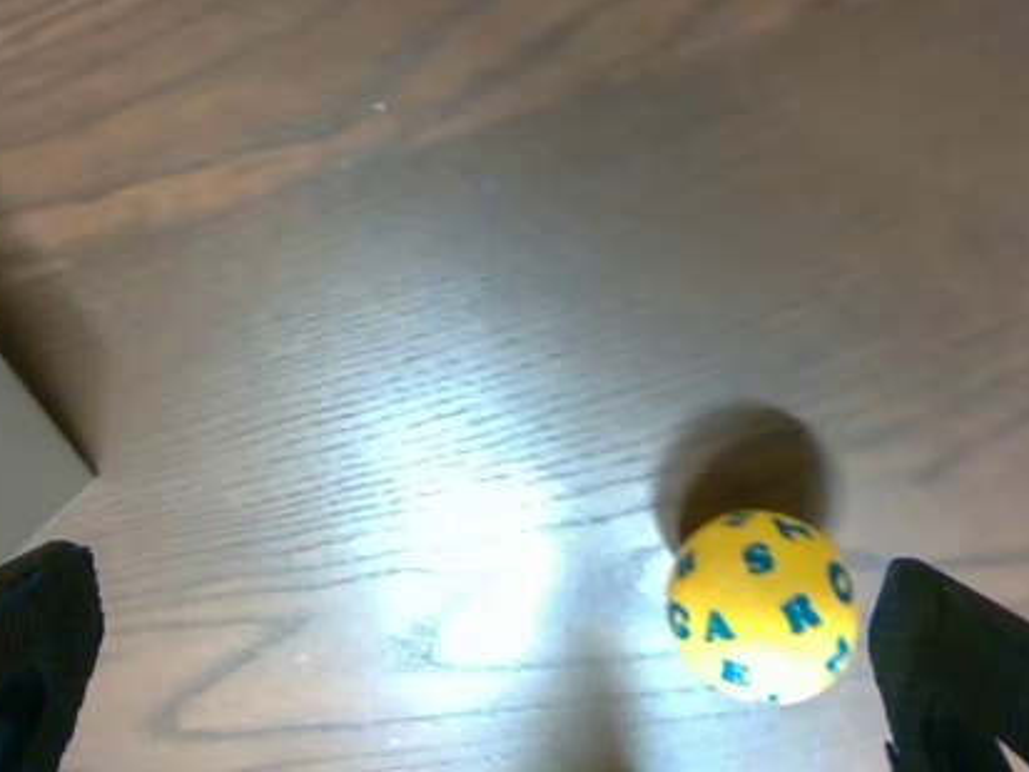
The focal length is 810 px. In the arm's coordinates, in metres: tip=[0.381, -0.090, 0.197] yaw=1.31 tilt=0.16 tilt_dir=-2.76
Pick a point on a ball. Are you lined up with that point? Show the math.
Ball: at (761, 576)
Spot straight below the gripper: (532, 245)
Gap right in the image ~ 0.082 m
Gap up in the image ~ -0.100 m
Image right, in the arm's axes = (cos(yaw), sin(yaw)) = (cos(1.31), sin(1.31)) = (0.258, 0.966)
Image up, in the arm's axes = (-sin(yaw), cos(yaw)) = (-0.966, 0.258)
Move = gap right * image right + gap up * image up = 0.082 * (0.258, 0.966) + (-0.100) * (-0.966, 0.258) = (0.118, 0.053) m
New position = tip + move = (0.381, -0.090) + (0.118, 0.053) = (0.499, -0.037) m
Length of the move = sqrt(0.118**2 + 0.053**2) = 0.129 m
Lined up (within 0.02 m)? 0.129 >= 0.02, so no
